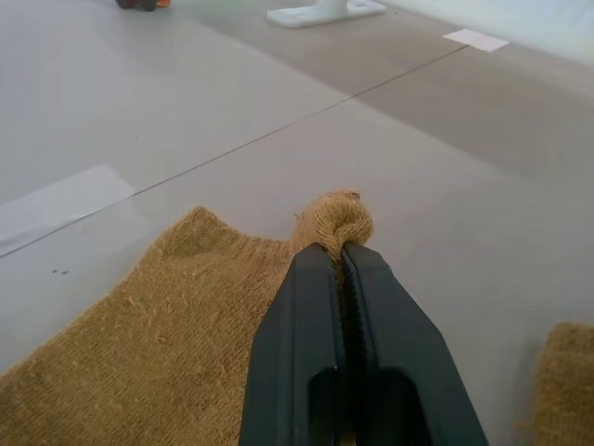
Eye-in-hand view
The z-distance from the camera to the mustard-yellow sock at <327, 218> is 9 cm.
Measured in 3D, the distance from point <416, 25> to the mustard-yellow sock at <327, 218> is 47 cm.
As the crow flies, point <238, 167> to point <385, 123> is 12 cm.
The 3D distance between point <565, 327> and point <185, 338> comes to 12 cm.
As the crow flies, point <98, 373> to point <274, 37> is 37 cm.
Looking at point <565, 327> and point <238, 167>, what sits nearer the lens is point <565, 327>.
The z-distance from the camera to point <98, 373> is 10 cm.
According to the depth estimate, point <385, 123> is 26 cm from the camera.
